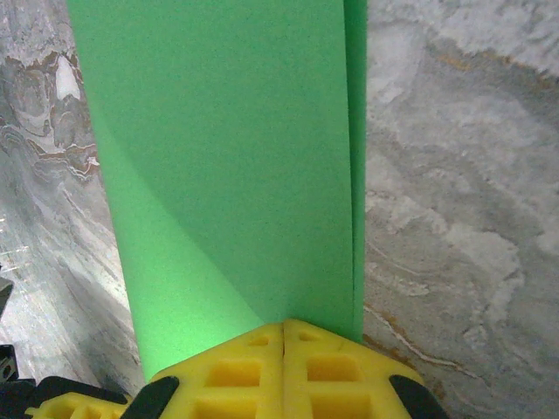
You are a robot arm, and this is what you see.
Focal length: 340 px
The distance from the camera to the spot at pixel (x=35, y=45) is 15.5 centimetres.
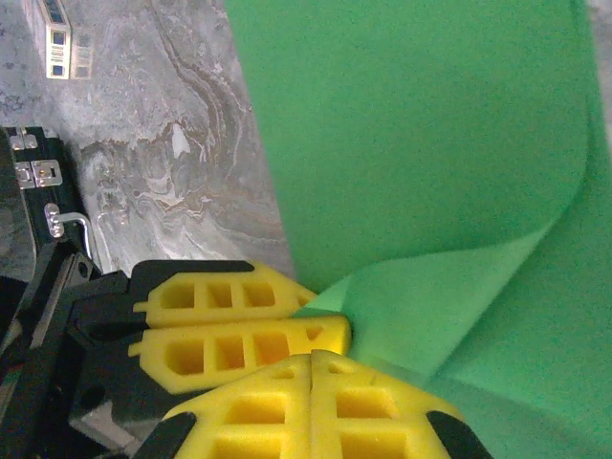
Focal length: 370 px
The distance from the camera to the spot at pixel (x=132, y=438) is 9.6 centimetres.
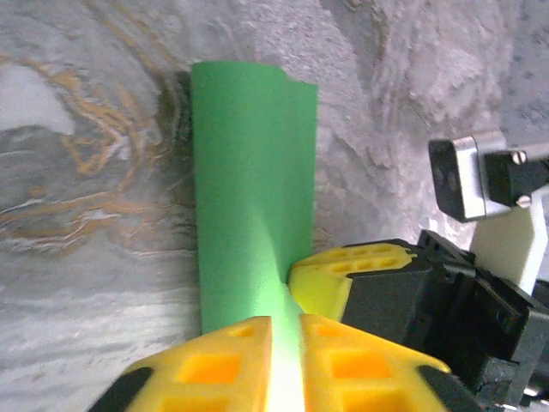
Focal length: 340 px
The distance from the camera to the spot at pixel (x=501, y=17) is 41.0 centimetres.
